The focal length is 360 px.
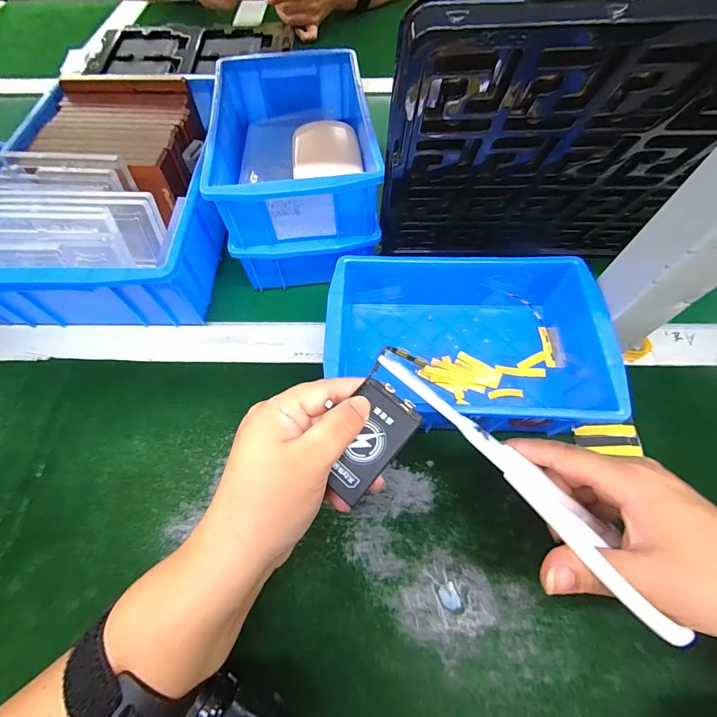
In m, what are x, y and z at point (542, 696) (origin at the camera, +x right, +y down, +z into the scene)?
(0.109, 0.200, 0.219)

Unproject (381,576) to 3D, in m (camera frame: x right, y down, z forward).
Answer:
(0.015, 0.147, 0.247)

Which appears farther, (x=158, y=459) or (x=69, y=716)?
(x=158, y=459)

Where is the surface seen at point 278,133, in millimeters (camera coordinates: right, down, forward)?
(-85, -238, 377)

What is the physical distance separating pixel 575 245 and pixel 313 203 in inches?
10.26

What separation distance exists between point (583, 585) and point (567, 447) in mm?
71

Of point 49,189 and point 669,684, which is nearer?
point 669,684

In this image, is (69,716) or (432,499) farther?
(432,499)

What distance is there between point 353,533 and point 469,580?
0.083m

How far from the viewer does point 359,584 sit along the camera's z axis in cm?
24.4

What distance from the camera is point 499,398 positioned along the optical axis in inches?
11.66

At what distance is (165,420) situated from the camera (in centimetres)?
29.4

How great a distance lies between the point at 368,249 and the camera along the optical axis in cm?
32.5

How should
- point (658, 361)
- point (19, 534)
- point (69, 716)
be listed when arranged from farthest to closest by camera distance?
point (658, 361)
point (19, 534)
point (69, 716)

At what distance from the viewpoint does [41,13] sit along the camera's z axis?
65.2 cm

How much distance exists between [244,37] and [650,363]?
0.676 meters

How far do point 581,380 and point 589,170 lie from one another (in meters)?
0.147

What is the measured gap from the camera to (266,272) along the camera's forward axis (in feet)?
1.102

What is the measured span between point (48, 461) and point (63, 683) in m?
0.180

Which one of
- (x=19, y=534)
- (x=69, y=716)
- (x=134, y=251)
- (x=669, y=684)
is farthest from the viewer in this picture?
(x=134, y=251)

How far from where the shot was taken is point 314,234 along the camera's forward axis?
304 mm

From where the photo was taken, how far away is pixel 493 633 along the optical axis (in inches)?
9.15

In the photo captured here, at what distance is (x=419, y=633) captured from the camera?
0.232 meters
